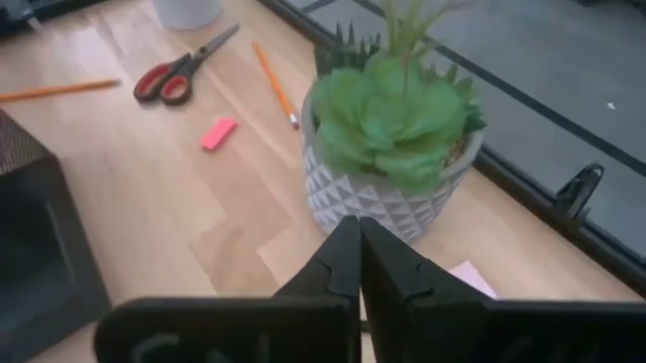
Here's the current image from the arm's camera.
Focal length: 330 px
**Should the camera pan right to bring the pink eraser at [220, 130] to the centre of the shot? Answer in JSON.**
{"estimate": "no"}

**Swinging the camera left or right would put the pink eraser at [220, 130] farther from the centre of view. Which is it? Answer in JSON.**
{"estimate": "right"}

